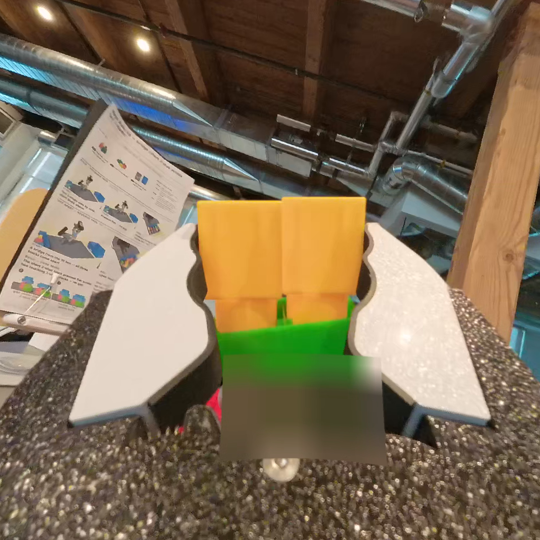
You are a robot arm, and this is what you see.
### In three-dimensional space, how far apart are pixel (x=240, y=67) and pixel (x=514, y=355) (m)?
3.82

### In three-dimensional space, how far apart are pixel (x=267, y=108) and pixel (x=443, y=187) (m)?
2.31

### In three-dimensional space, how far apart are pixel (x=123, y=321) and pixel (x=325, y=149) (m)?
3.52

